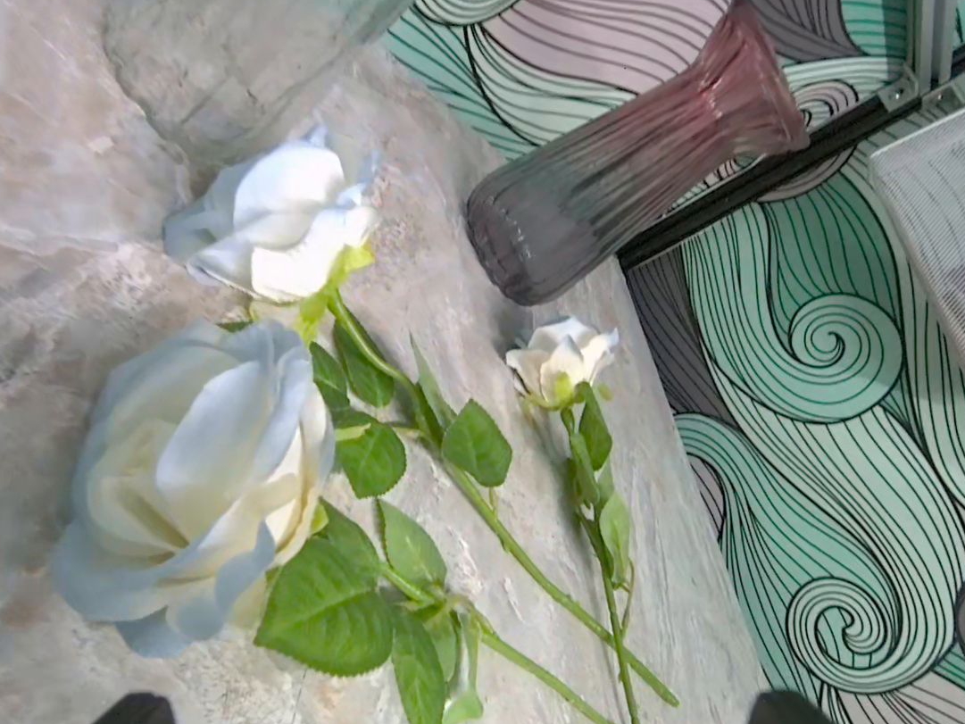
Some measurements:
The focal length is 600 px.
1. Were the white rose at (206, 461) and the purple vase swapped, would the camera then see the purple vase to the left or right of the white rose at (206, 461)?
Left
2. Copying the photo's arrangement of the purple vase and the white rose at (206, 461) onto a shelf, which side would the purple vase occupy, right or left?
Right
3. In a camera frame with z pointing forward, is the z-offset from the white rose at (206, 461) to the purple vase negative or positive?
Positive
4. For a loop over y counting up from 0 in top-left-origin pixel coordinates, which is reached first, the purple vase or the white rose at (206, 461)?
The purple vase
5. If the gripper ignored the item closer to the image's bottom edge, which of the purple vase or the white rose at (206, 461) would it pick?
The purple vase
